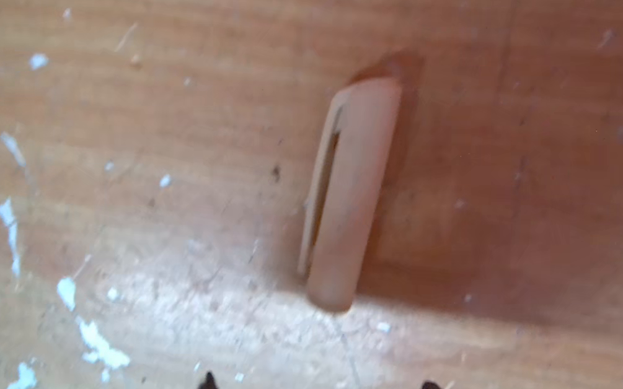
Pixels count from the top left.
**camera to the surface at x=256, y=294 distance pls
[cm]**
12.6

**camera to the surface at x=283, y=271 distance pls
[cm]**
12.3

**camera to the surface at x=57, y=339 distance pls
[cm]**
14.0

